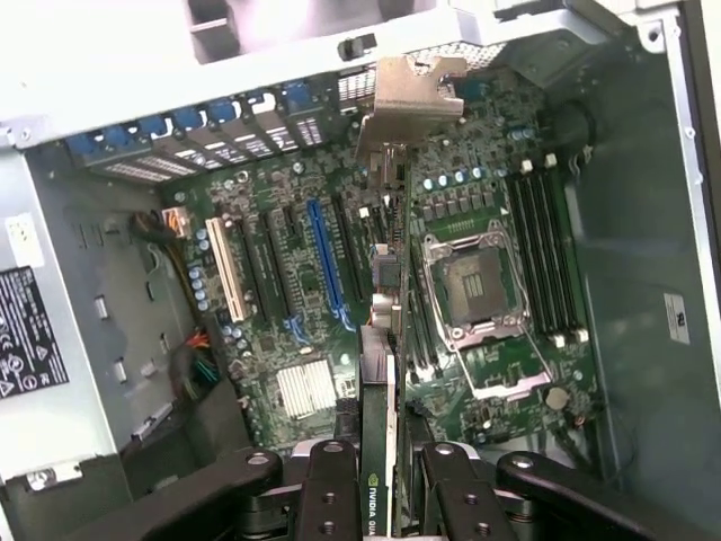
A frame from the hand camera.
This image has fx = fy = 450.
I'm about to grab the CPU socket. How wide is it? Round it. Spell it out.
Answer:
eight centimetres
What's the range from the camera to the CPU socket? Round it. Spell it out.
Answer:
thirty-eight centimetres
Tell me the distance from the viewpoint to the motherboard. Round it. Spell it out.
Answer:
thirty-seven centimetres
